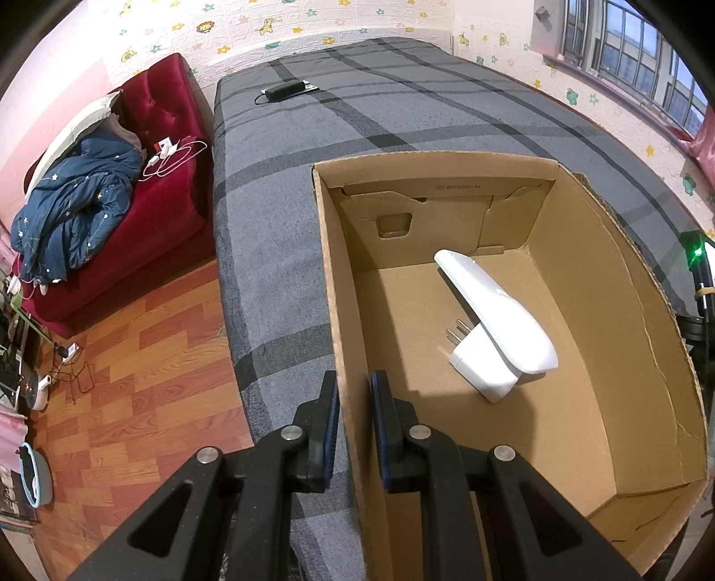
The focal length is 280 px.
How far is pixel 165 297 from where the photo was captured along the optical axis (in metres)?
1.01

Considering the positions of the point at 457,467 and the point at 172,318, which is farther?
the point at 172,318

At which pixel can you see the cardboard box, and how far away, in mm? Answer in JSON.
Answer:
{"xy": [581, 277], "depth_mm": 180}

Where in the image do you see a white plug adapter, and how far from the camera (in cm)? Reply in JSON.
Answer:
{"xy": [481, 371], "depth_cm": 17.1}

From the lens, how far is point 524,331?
0.499ft

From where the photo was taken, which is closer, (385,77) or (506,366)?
(506,366)

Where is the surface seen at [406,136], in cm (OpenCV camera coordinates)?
(9.5, -30.3, 41.1)

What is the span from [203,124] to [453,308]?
4.963 ft

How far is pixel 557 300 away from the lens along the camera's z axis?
21.9 cm

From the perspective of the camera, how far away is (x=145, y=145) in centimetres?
91.2

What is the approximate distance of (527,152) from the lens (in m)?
0.38

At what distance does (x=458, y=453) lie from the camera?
2.58 inches

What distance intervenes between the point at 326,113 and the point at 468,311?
0.53m

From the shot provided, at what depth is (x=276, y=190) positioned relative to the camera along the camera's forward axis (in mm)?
339

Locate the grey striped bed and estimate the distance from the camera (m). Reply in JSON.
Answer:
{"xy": [277, 250], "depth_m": 0.279}

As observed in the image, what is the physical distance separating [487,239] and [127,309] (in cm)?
144.6

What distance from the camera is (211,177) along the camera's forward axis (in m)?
0.96

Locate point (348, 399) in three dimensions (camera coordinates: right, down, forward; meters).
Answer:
(-0.001, 0.030, 0.088)

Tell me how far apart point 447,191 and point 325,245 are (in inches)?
4.96

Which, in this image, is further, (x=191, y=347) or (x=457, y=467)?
(x=191, y=347)
